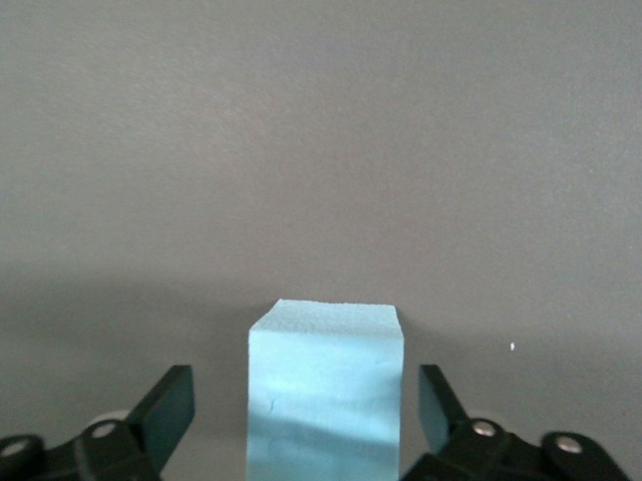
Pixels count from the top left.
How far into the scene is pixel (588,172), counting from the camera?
18.7 centimetres

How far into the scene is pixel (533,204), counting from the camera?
19.0 centimetres

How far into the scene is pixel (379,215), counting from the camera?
19.5 centimetres

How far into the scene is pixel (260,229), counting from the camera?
19.9 centimetres

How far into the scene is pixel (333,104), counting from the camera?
19.3 centimetres

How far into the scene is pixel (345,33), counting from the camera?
19.1 centimetres

